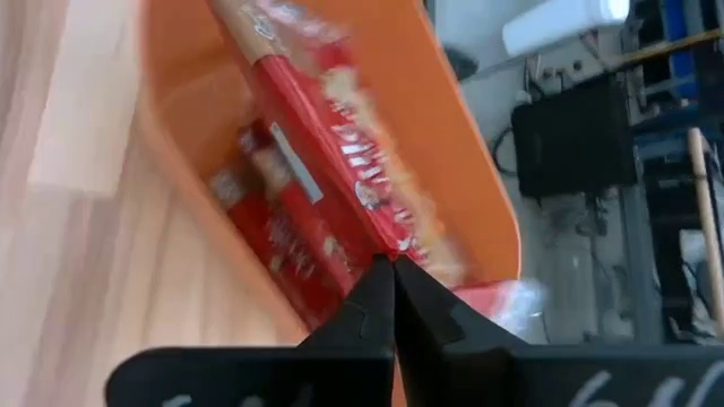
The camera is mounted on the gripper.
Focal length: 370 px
Input: I need the actual distance from point <234, 33> to the popcorn bag @ <283, 231>, not the on-screen one. Spell it out.
Output: Twelve centimetres
Input: I need the actual distance from point <574, 224> to point <507, 355>, not the on-screen one. Spell it out.
Output: Two hundred eighty centimetres
Input: I need the actual distance from point <517, 88> to point <412, 127>, not the on-screen one. Spell it out.
Output: Two hundred sixty centimetres
Input: I need the actual distance from point <647, 213> to point <412, 276>, not the on-screen one. Spell it out.
Output: Two hundred fifty-four centimetres
Input: What distance separates the popcorn bag @ <283, 231> from the camera? Spell it out.
Output: Twenty-two centimetres
Input: Checking: how far is point <507, 355> from my camera right now? Spell it out.
Output: Four centimetres
Input: From where this photo was taken, how far away is point <412, 127>? Spell it out.
Output: Twenty-nine centimetres
Input: how far away is point <574, 224> from the camera in this shot
Spell it out.
Output: Two hundred forty-five centimetres
